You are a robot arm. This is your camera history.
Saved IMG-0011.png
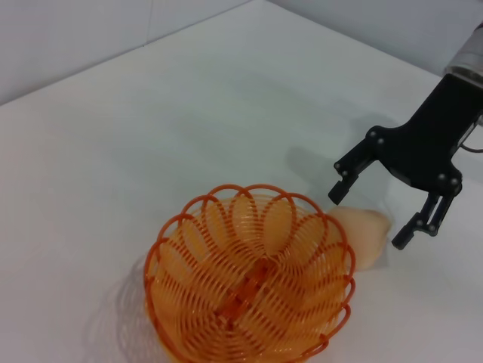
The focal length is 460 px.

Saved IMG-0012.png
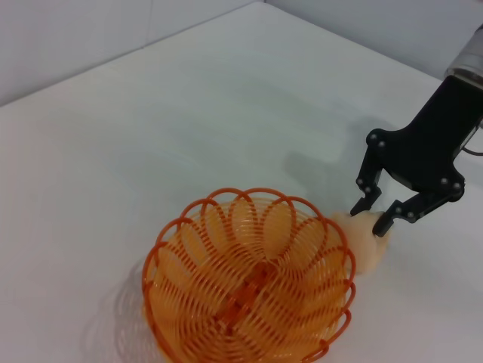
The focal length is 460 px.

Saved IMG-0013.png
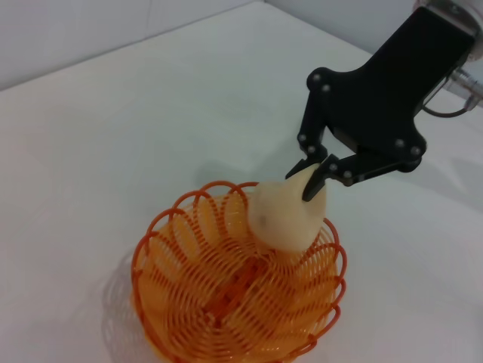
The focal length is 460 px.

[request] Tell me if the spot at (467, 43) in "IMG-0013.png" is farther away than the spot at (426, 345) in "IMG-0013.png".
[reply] No
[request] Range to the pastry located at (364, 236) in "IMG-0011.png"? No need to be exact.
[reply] Roughly 40 cm from the viewpoint.
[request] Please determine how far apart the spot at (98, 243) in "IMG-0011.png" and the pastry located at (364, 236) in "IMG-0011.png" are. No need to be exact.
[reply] About 22 cm, straight-line.
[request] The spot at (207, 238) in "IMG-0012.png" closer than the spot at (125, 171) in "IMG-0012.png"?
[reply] Yes
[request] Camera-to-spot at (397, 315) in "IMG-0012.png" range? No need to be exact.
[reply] It's 39 cm away.
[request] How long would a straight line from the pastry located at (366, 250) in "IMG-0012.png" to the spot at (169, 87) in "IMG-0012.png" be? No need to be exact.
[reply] About 31 cm.
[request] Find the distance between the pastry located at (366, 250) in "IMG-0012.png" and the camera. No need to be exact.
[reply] The pastry located at (366, 250) in "IMG-0012.png" sits about 40 cm away.
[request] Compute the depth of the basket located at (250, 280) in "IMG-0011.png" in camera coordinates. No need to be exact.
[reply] About 36 cm from the camera.
